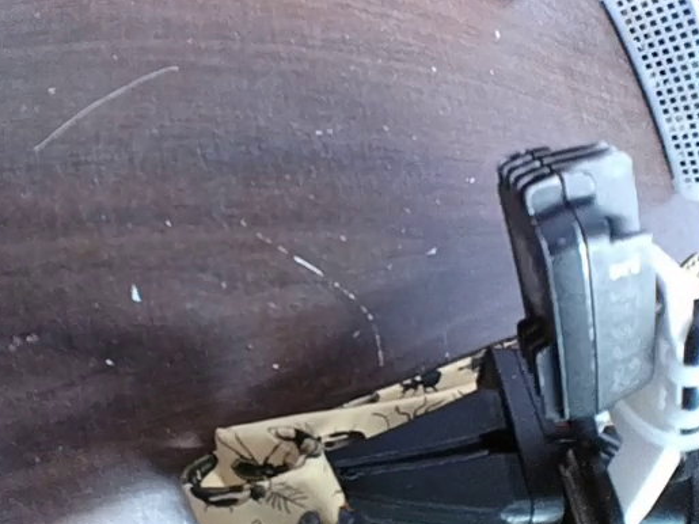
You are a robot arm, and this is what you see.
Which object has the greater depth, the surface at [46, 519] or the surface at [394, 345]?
The surface at [394, 345]
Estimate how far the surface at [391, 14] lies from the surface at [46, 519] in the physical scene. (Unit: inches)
9.7 in
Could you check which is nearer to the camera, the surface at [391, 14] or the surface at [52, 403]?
The surface at [52, 403]
